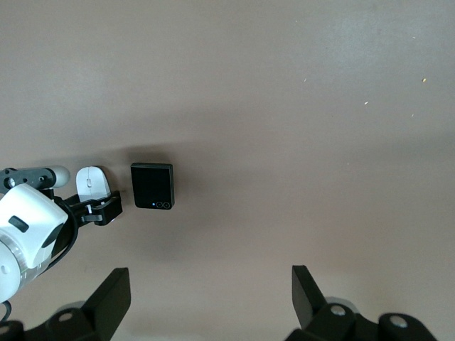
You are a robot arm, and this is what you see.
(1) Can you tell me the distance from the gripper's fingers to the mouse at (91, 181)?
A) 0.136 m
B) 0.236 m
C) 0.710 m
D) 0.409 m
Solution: D
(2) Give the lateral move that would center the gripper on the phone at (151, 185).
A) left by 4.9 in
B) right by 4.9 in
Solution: A
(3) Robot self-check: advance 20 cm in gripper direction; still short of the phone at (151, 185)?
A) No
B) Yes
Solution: B
